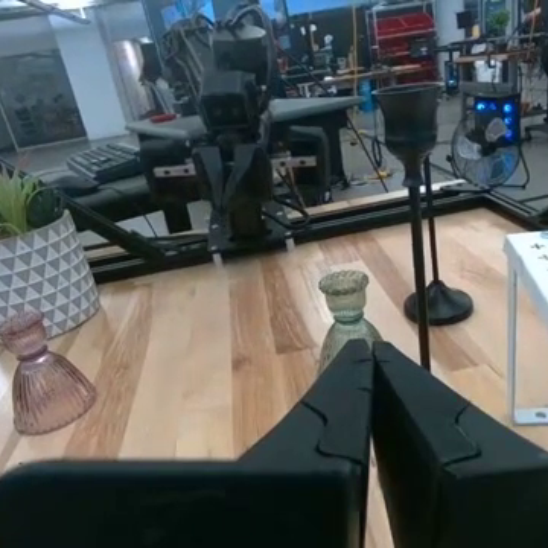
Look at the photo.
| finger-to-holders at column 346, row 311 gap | 0.274 meters |
